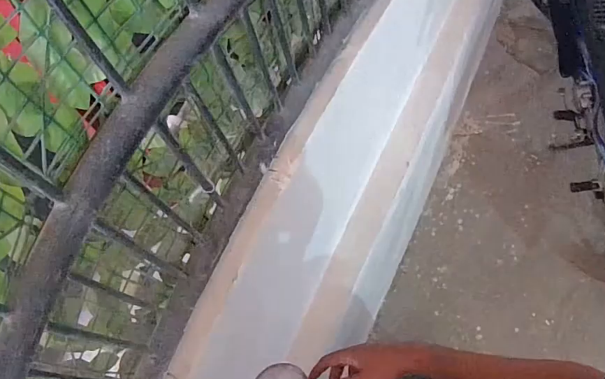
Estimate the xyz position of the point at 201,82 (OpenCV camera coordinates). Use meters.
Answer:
(-0.127, -0.132, 0.513)

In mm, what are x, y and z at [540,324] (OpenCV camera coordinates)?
(858, 482, 1331)

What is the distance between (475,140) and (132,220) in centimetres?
158.4

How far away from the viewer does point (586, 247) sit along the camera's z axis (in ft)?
4.594

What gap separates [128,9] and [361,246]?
745 mm

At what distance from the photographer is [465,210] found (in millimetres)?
1598

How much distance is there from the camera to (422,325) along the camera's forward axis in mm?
1465

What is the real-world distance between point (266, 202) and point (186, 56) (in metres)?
0.279

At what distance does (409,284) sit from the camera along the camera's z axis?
5.027 feet

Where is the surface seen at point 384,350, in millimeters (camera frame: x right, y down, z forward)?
(107, 214, 537)

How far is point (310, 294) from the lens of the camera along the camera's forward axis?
0.909 meters

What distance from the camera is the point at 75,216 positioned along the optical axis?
33.2 cm

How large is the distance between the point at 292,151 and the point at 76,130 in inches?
13.98

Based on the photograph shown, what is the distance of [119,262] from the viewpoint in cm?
47.0

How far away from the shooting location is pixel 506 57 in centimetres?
184.9

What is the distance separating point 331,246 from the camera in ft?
3.027
